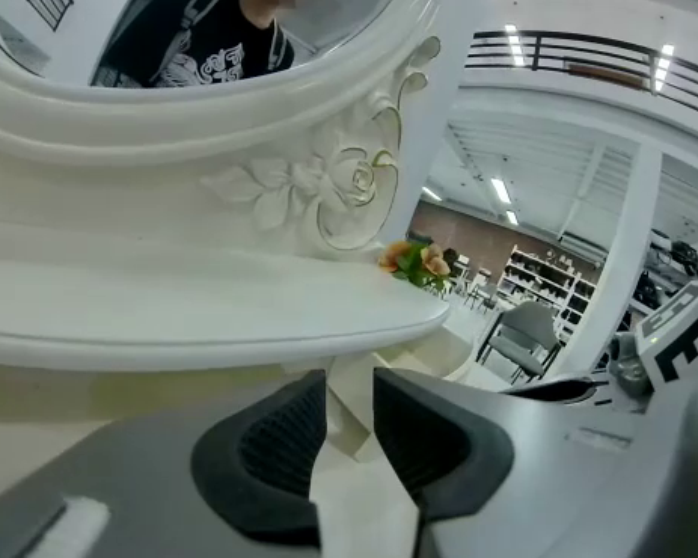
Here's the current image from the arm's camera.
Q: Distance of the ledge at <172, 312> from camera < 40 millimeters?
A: No
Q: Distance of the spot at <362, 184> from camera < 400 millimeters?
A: Yes
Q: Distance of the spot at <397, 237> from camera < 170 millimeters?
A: No
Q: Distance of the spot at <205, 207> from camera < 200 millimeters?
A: Yes
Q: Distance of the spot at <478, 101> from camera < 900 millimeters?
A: No
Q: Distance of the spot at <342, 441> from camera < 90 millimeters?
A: No
